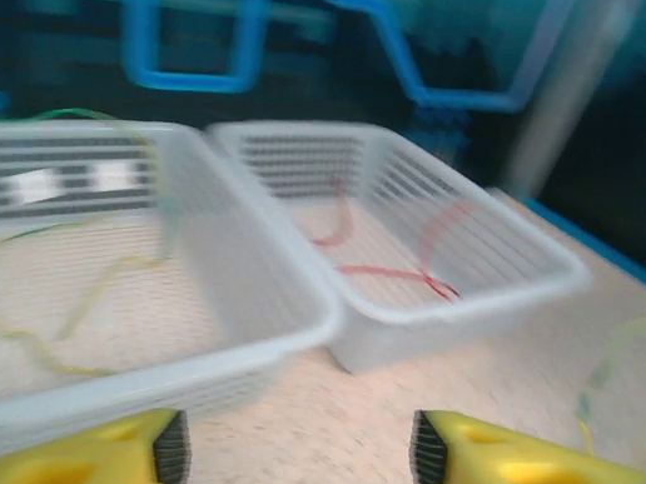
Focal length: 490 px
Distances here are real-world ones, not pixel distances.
Pixel <163, 89> lies at a distance from pixel <451, 194> of about thirteen inches.
The camera is separated from pixel <481, 252> by twenty-one inches.
The range from the camera to pixel <80, 474> is three inches.
By my estimate, pixel <163, 89> is twenty inches from the camera.
